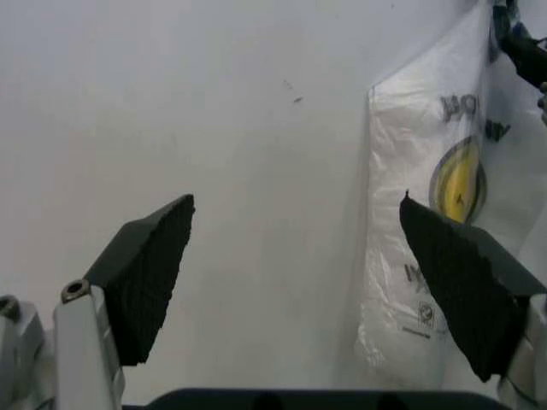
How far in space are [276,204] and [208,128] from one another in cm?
12.1

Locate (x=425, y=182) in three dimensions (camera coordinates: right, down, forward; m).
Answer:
(0.188, -0.023, 0.343)

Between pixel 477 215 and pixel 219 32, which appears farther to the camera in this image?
pixel 477 215

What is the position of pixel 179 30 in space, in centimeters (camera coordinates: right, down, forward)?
(-11.5, -16.0, 33.2)

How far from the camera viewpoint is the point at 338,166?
15.47 inches

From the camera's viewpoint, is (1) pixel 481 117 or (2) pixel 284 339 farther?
(2) pixel 284 339

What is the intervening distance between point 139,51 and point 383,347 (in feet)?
1.356

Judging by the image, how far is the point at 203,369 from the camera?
44.4cm

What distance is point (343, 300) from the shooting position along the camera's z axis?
43.9cm

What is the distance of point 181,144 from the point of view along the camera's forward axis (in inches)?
14.29

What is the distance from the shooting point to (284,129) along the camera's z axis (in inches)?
14.70

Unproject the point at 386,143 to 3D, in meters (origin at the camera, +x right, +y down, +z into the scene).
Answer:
(0.150, -0.063, 0.368)

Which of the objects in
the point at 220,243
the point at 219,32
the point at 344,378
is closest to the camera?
the point at 219,32

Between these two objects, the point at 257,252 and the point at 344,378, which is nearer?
the point at 257,252

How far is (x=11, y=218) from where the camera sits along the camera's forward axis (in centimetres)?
36.1

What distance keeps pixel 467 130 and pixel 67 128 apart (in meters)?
0.489

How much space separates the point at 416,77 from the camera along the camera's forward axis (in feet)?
1.161

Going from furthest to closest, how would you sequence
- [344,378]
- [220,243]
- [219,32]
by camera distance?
[344,378] > [220,243] > [219,32]

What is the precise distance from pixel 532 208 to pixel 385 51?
0.933ft

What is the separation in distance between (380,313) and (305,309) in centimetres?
11.8

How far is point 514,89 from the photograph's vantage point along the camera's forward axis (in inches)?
14.65

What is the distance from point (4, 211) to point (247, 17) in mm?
368

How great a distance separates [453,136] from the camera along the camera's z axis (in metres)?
0.330
